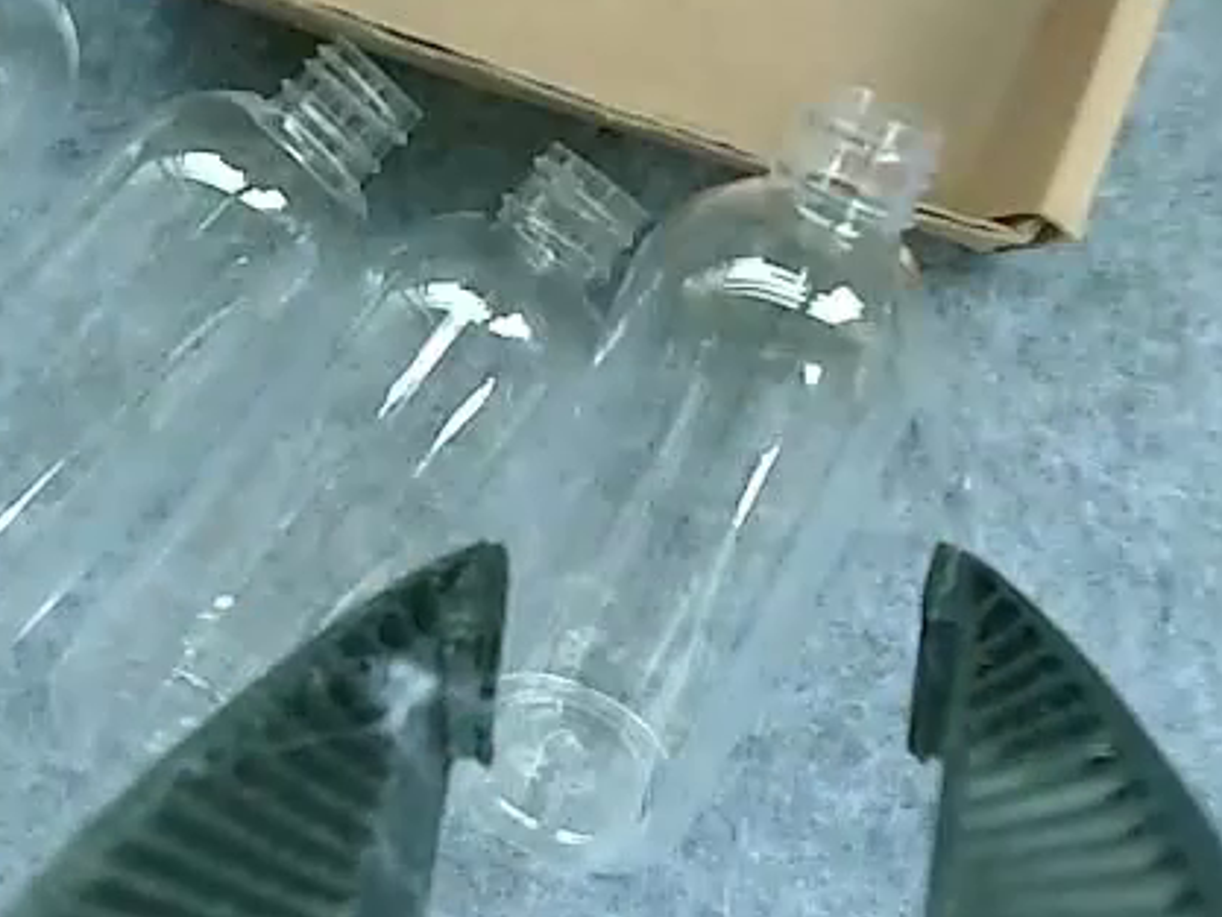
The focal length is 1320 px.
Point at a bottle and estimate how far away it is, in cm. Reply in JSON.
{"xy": [742, 408], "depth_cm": 17.0}
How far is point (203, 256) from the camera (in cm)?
22.4
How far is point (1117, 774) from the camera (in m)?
0.095
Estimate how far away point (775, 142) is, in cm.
21.3
